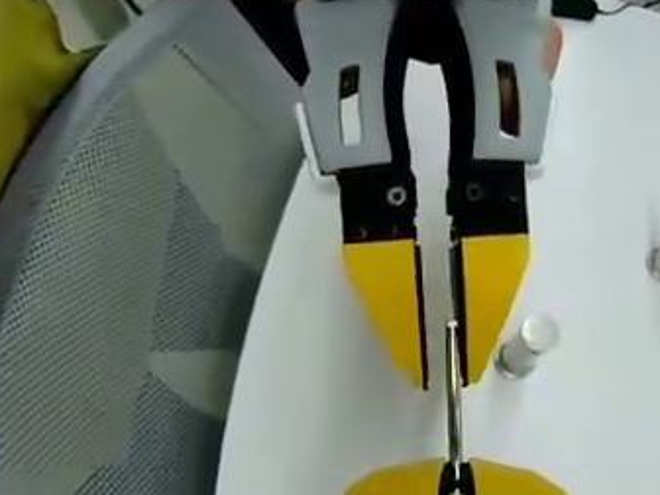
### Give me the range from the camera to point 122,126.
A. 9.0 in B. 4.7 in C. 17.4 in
A.

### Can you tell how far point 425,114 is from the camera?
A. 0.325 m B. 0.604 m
A.

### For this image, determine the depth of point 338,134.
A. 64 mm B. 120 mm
B.

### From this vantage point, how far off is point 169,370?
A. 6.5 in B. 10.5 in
B.

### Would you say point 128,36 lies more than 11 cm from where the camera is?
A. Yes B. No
A.

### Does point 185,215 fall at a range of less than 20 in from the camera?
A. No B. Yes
B.

